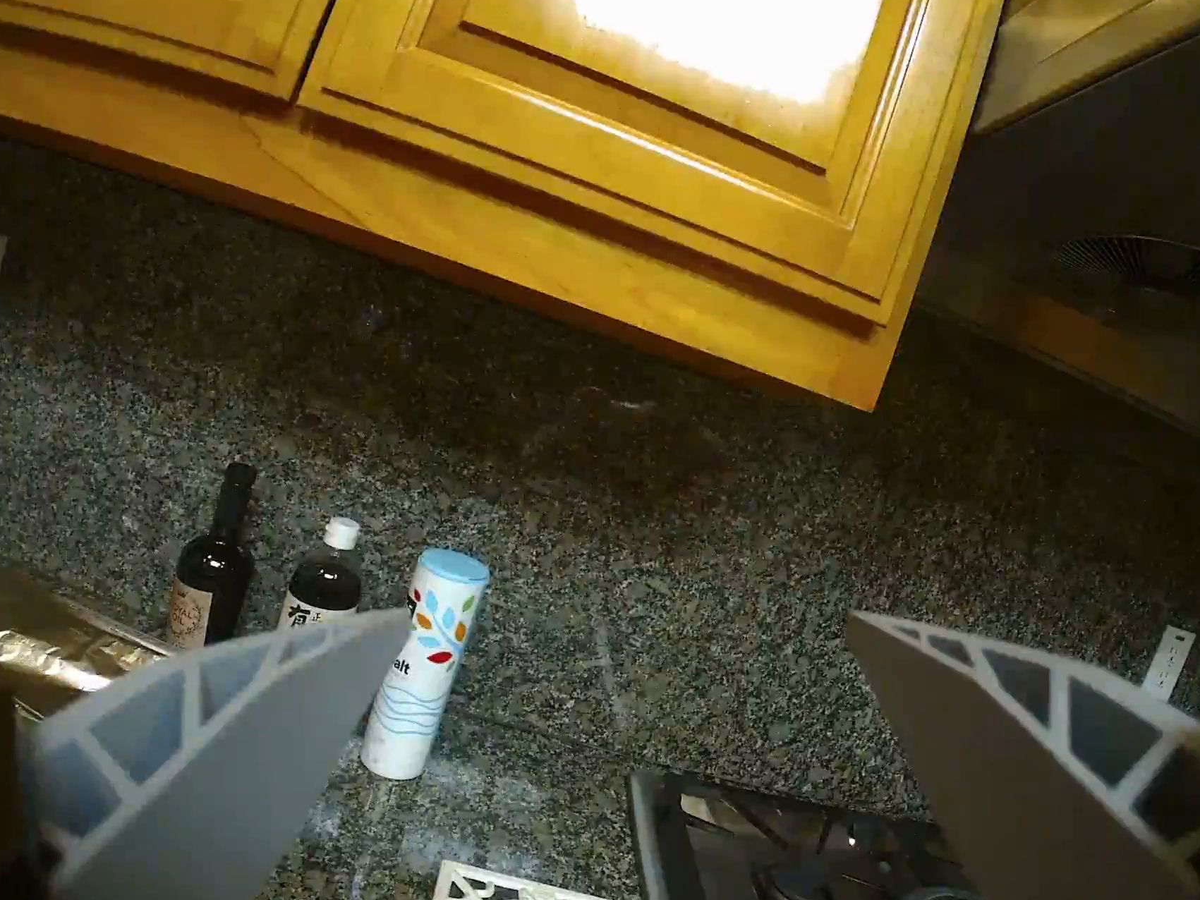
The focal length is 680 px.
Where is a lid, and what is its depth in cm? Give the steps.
Pixel: (453, 566)
Edge pixels: (421, 555), (488, 577)
Size in the image = √((488 − 421)² + (577 − 555)²) = 71 px
True size ≈ 6.5 cm
Depth = focal length × true size ÷ size in the image = 680 × 6.5 ÷ 71 = 62.3 cm
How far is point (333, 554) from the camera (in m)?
0.650
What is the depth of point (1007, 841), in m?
0.070
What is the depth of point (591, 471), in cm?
75.3
